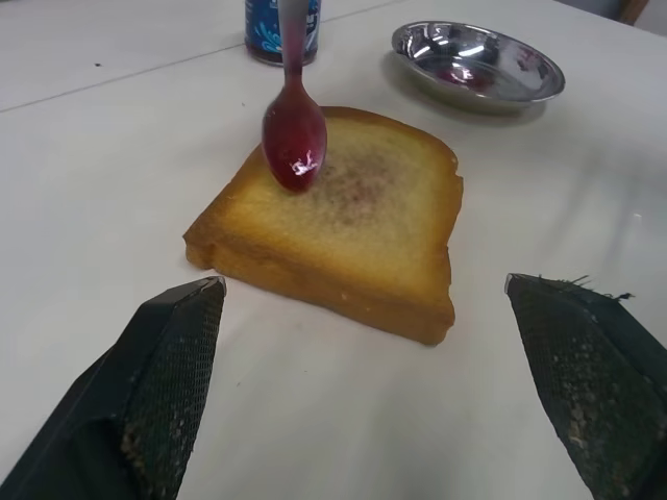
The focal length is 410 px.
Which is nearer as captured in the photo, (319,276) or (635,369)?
(635,369)

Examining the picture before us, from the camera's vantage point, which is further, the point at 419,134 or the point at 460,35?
the point at 460,35

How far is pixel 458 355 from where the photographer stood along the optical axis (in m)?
0.171

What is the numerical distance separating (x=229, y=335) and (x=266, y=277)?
0.027 metres

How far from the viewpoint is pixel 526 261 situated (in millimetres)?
214

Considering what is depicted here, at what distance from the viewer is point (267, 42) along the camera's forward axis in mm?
307

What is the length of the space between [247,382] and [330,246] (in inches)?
2.42

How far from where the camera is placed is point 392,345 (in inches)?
6.70

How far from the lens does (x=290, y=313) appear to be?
174 mm

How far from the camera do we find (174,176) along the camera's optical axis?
22.1 centimetres

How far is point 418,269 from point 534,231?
0.102m

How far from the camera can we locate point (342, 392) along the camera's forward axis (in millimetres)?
154

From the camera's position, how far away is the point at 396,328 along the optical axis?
166 mm

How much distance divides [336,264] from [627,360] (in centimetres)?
11.0

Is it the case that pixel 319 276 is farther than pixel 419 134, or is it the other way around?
pixel 419 134

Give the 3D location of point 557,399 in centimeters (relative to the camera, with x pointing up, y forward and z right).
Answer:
(-3.0, 8.1, 4.4)

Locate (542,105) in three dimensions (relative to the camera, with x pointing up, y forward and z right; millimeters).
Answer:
(122, 343, 176)

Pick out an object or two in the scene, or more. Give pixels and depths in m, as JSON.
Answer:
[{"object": "spoon", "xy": [294, 136], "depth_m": 0.172}, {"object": "steel dish", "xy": [478, 68], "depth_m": 0.363}]
